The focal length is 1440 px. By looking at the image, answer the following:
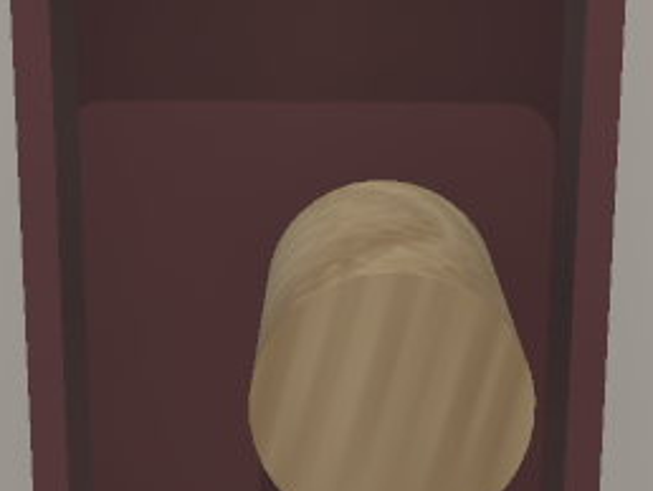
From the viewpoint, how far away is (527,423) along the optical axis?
21.0 centimetres

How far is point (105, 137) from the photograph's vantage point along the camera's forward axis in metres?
0.26

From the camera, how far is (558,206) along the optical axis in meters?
0.26

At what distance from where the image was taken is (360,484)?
0.699 ft

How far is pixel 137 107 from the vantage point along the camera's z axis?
25.4 cm

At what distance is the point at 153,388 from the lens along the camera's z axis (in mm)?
268

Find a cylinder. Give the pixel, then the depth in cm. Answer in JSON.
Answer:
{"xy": [388, 365], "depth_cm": 20.8}

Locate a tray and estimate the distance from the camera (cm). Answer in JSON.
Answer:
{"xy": [269, 92], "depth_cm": 25.3}

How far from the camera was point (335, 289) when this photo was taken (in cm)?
20.5
